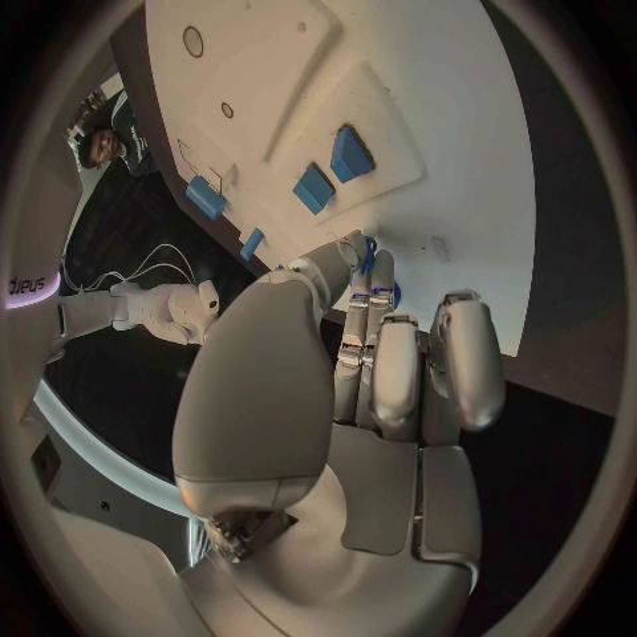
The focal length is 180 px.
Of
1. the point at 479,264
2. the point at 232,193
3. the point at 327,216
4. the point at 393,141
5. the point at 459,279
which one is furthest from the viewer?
the point at 232,193

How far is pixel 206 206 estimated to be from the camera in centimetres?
21.6

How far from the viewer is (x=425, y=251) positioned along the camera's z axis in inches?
4.42

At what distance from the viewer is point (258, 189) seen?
17.0 centimetres

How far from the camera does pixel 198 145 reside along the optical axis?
0.13m

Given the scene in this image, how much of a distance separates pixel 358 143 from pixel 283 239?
165mm

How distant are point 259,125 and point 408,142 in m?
0.10

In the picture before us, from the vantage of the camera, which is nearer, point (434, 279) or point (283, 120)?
point (283, 120)

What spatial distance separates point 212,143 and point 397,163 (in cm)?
17.9

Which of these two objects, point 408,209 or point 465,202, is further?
point 408,209

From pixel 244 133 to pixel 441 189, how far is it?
0.14 meters

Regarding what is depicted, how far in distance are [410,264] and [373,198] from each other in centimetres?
5.5

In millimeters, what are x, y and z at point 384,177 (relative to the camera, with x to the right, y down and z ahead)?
(34, -61, 82)

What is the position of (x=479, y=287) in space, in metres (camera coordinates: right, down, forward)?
(0.114, -0.018, 0.099)

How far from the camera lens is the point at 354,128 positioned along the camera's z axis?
0.07 metres

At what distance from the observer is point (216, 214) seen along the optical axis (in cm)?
23.0

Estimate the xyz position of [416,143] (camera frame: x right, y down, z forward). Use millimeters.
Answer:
(45, -66, 62)

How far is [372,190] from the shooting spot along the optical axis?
9.3 cm

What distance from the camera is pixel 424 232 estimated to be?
0.332 feet

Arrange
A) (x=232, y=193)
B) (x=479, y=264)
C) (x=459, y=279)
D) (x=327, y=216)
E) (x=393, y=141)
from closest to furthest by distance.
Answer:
1. (x=393, y=141)
2. (x=479, y=264)
3. (x=459, y=279)
4. (x=327, y=216)
5. (x=232, y=193)

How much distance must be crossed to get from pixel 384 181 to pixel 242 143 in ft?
0.40

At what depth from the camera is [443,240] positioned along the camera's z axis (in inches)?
3.75
